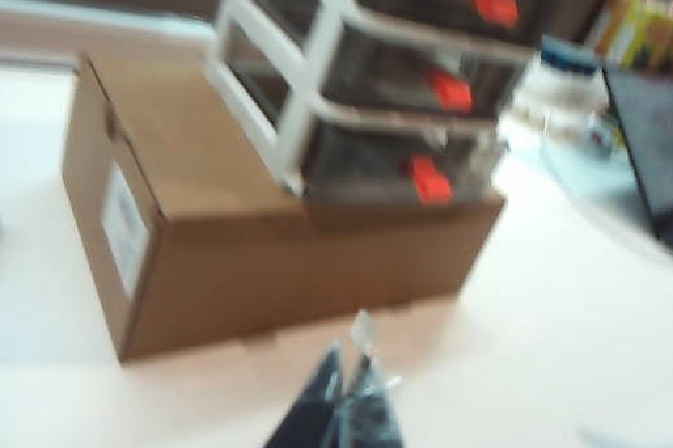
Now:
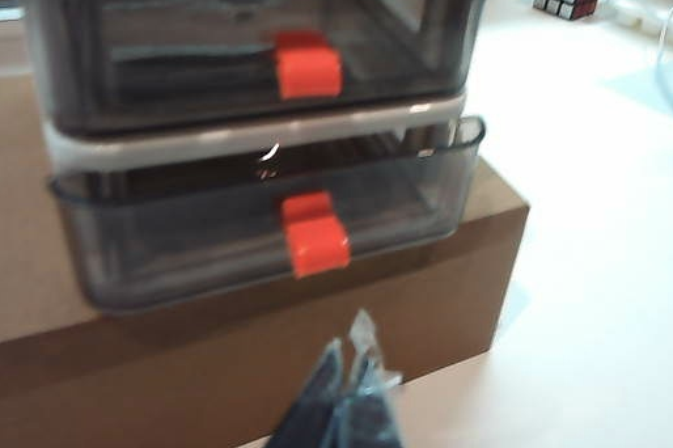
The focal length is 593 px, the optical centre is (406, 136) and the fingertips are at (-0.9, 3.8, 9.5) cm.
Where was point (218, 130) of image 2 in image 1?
[396, 116]
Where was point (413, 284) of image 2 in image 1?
[441, 236]
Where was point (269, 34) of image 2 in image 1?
[432, 71]
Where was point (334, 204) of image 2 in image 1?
[435, 169]
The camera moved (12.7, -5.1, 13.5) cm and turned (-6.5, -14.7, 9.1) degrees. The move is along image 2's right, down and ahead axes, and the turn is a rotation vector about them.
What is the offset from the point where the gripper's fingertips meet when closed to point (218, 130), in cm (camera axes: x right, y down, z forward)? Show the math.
In image 1: (396, 116)
Lens distortion: small
Without the rotation = (396, 116) rotated by (6.5, 14.7, -9.1) degrees = (542, 36)
Parallax in x = 542 − 218 = 324 px
Pixels from centre = 542 − 406 = 136 px
Depth = (focal length × move right − pixels from centre × move ahead) ÷ parallax = (593 × 12.7 − 136 × 13.5) ÷ 324 = (7531.1 − 1836) ÷ 324 = 5695.1 ÷ 324 = 17.6 cm
Right of the camera = (x − centre x) × depth ÷ focal length = (218 − 406) × 17.6 ÷ 593 = -5.6 cm
Down from the camera = (y − centre y) × depth ÷ focal length = (130 − 136) × 17.6 ÷ 593 = -0.2 cm
Offset = (right, down, depth) − fingertips = (-5.6, -0.2, 17.6) − (-0.9, 3.8, 9.5) = (-4.7, -4.0, 8.1) cm
Would the fingertips close on that exact spot? no
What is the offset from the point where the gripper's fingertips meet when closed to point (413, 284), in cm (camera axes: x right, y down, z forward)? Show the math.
In image 1: (441, 236)
Lens distortion: small
Without the rotation = (441, 236) rotated by (6.5, 14.7, -9.1) degrees = (609, 152)
Parallax in x = 609 − 413 = 196 px
Pixels from centre = 609 − 406 = 203 px
Depth = (focal length × move right − pixels from centre × move ahead) ÷ parallax = (593 × 12.7 − 203 × 13.5) ÷ 196 = (7531.1 − 2740.5) ÷ 196 = 4790.6 ÷ 196 = 24.4 cm
Right of the camera = (x − centre x) × depth ÷ focal length = (413 − 406) × 24.4 ÷ 593 = 0.3 cm
Down from the camera = (y − centre y) × depth ÷ focal length = (284 − 136) × 24.4 ÷ 593 = 6.1 cm
Offset = (right, down, depth) − fingertips = (0.3, 6.1, 24.4) − (-0.9, 3.8, 9.5) = (1.2, 2.3, 14.9) cm
Would the fingertips close on that exact spot? no
